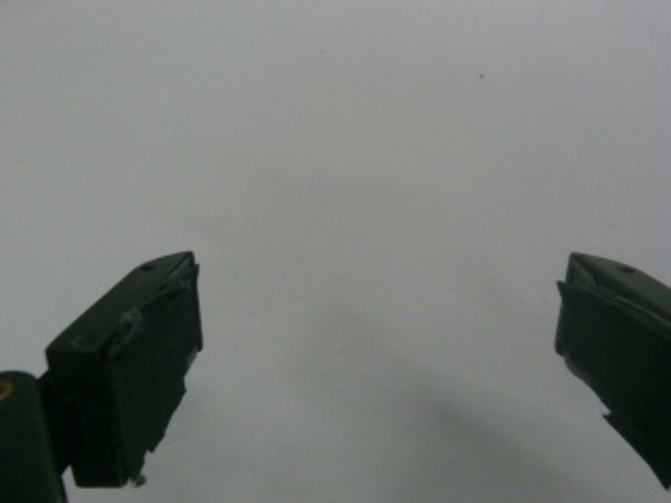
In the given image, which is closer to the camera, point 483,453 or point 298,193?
point 483,453

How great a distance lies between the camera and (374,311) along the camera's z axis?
5.66 inches

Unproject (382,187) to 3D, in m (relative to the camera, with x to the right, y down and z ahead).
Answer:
(0.018, -0.024, 0.172)

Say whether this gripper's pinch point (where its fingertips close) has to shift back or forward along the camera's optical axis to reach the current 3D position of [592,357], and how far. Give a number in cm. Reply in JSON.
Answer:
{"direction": "back", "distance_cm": 3.1}

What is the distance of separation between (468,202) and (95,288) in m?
0.13

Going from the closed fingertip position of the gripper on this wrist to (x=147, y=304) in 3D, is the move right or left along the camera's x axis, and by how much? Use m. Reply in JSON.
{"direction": "left", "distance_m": 0.040}

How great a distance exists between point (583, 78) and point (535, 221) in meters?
0.09

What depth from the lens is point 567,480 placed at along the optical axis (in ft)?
0.39

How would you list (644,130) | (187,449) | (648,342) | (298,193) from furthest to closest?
1. (644,130)
2. (298,193)
3. (187,449)
4. (648,342)

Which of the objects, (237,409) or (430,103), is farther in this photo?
(430,103)

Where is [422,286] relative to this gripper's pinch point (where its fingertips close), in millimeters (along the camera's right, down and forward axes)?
(19, 5, 37)

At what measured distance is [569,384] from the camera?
13.1 cm

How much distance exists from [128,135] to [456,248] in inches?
5.38

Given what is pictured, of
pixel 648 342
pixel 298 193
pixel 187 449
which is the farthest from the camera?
pixel 298 193

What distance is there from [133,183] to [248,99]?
0.06 meters

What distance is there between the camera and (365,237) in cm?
15.9

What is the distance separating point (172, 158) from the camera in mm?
179

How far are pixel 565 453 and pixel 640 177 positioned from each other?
0.12 metres

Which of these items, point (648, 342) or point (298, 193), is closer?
point (648, 342)

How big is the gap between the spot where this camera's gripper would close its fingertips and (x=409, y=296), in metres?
0.04

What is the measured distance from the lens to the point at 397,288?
0.15 meters

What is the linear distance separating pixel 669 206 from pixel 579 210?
0.115 feet

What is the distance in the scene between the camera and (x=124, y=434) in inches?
2.61

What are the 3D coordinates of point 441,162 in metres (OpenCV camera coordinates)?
(0.042, -0.035, 0.179)

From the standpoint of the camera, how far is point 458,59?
0.22 metres

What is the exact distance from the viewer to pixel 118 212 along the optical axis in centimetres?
16.4

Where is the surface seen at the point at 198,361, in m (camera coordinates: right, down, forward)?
(-0.040, 0.032, 0.134)
